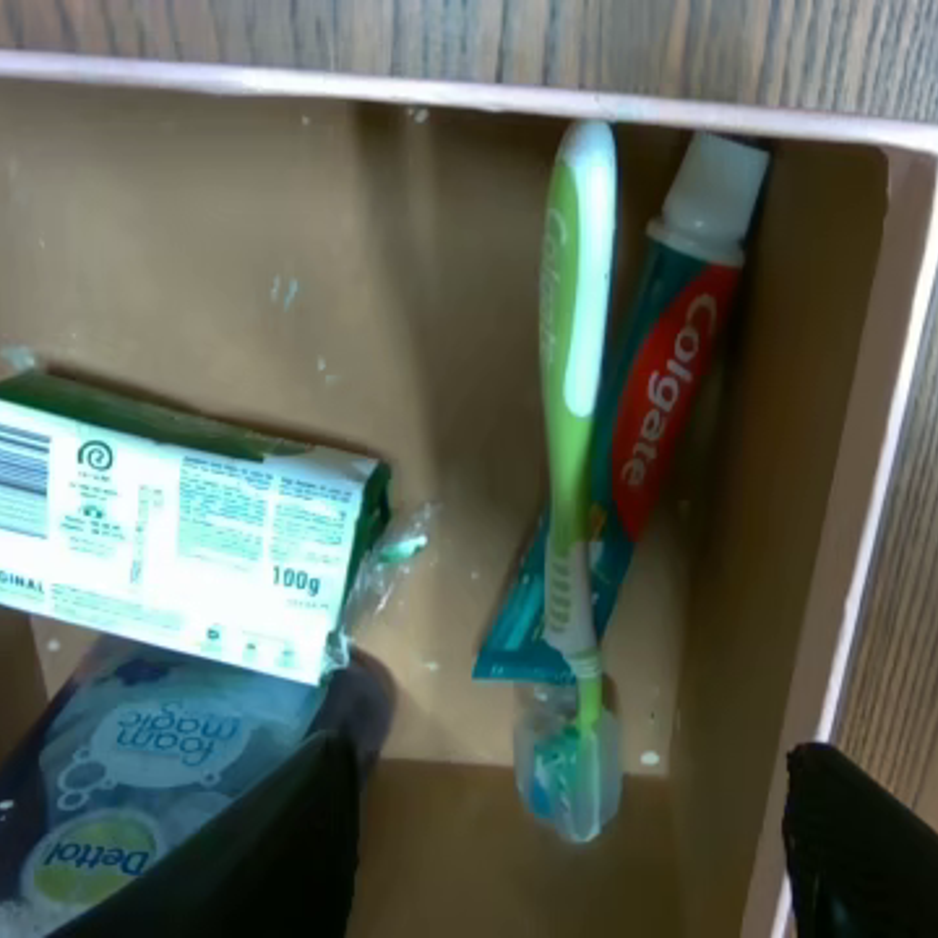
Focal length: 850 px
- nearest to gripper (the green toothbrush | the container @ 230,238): the green toothbrush
